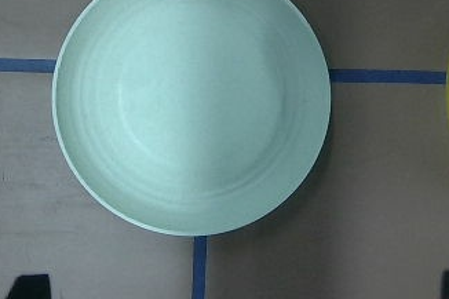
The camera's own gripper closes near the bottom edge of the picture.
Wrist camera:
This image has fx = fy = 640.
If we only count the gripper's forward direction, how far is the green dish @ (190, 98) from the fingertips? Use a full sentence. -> The remaining forward travel before the fingers are even with the green dish @ (190, 98) is 32.5 centimeters.
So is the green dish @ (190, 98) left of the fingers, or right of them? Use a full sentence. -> To bring the tool in line with the green dish @ (190, 98), nudge it left.
